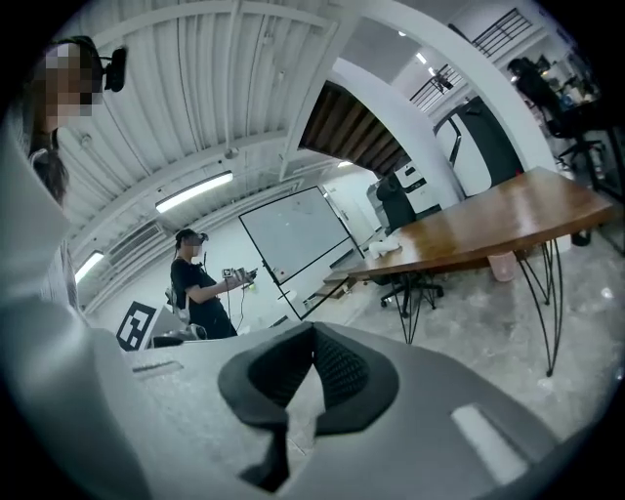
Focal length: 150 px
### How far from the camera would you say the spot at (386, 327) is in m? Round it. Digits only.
1.2

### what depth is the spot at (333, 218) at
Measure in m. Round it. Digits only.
2.0

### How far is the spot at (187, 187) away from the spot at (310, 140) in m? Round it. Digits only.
2.2

